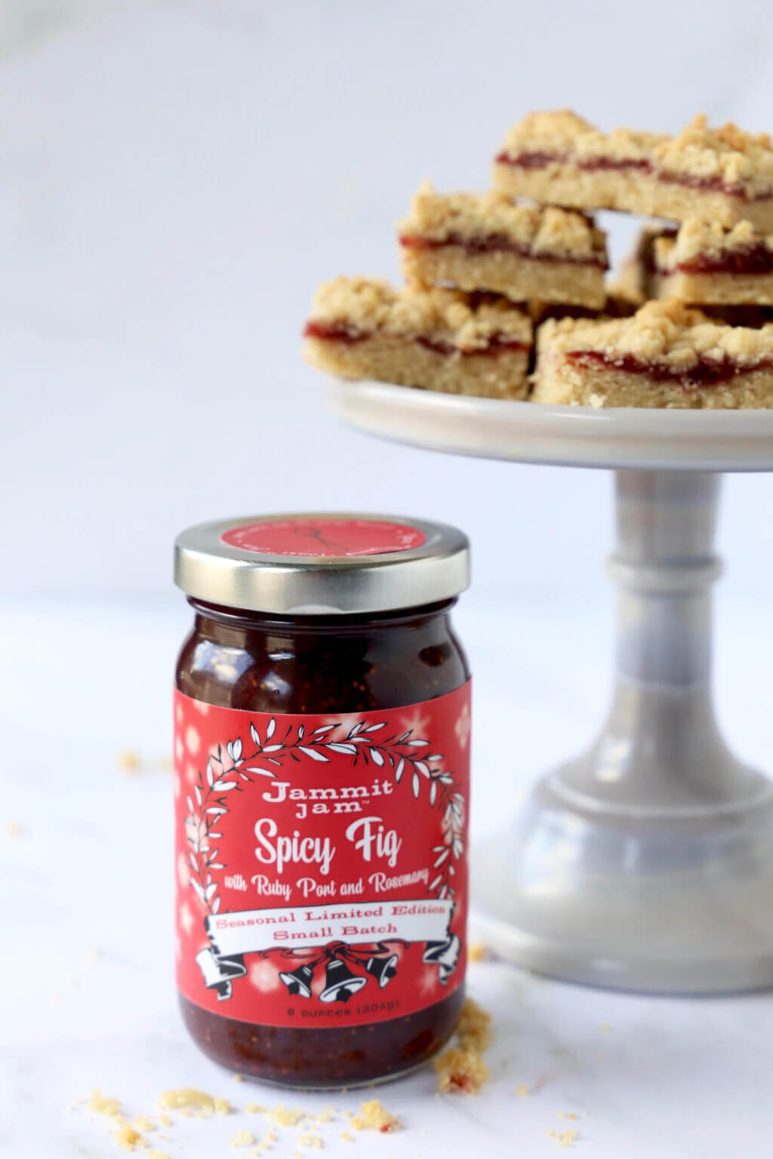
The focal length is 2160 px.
Depth ordering question: point <729, 872> in front of the jam jar at pixel <322, 797> relative to the camera? Format: JSON Answer: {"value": false}
I'm trying to figure out if point <583, 296> or the red jar label at pixel <321, 862> is closer to the camera. Which? Format: JSON Answer: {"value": "red jar label at pixel <321, 862>"}
Give an estimate of the distance between the silver metal lid at pixel <321, 564> and the red jar label at pixel <321, 862>. In millimeters, please. Format: JSON Answer: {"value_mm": 61}
From where the camera stands, is point <90, 913> or the silver metal lid closer? Format: JSON Answer: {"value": "silver metal lid"}
How far does point <320, 929> lie from the point of view of this shot, in millimeters? Format: JSON Answer: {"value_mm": 444}
How far apart are point <729, 872> and the jam jar at pixel <322, 797> in real space, point to point, in millimeters? Format: JSON Answer: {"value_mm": 135}
